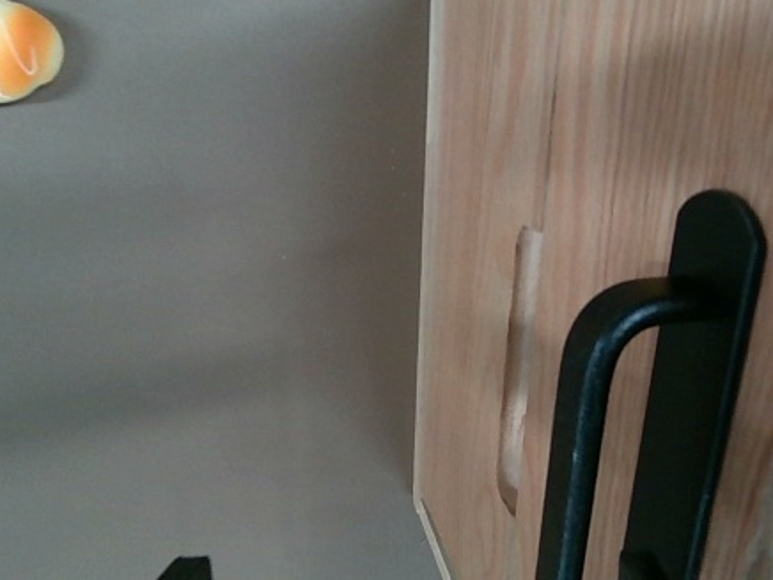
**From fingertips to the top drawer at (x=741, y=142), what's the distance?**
~115 mm

